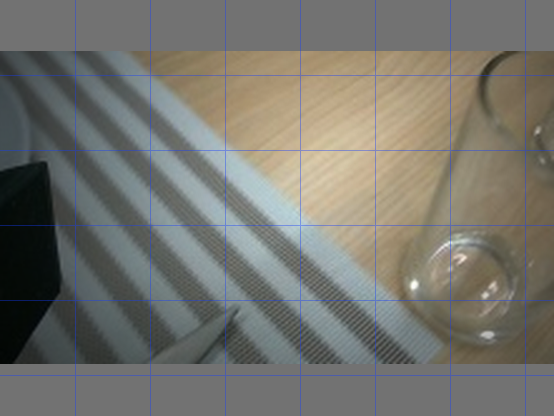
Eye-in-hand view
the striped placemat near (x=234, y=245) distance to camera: 0.26 meters
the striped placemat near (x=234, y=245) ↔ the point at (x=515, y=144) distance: 0.14 meters
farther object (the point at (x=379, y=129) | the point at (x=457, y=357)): the point at (x=379, y=129)
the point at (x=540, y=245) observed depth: 0.17 meters
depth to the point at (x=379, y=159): 0.29 meters
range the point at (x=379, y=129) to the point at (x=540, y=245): 0.15 meters
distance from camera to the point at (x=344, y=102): 0.32 meters
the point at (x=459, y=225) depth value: 0.19 meters
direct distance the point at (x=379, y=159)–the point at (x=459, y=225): 0.11 meters
